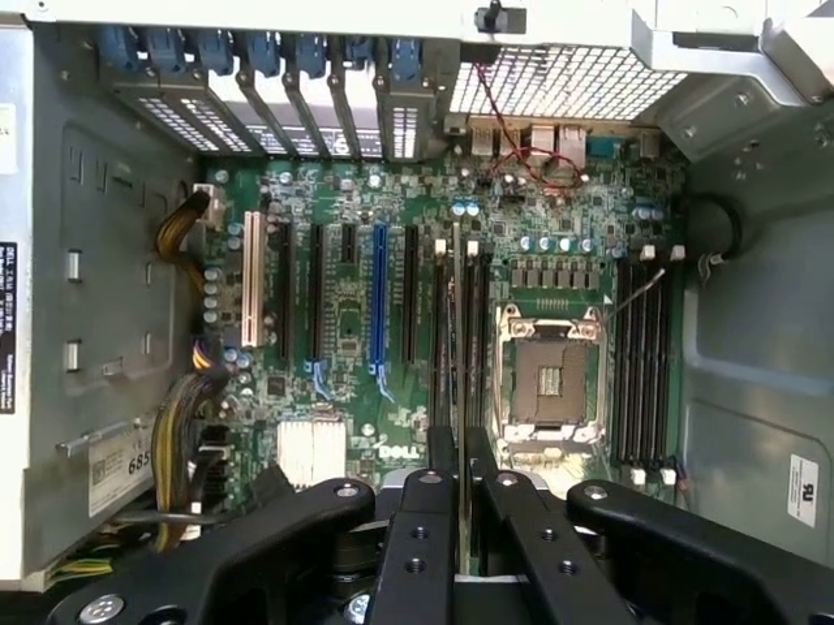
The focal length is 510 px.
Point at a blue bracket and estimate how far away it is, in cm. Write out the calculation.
Position in the image: (117, 42)
Edges: (100, 51), (137, 45)
Apparent size = sqrt((137 - 100)^2 + (51 - 45)^2) = 37 px
Actual size: about 1.6 cm
Distance from the camera = focal length * actual size / apparent size = 510 * 1.6 / 37 = 22.1 cm
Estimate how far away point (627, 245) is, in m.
0.346
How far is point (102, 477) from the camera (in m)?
0.242
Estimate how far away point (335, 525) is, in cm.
10.1
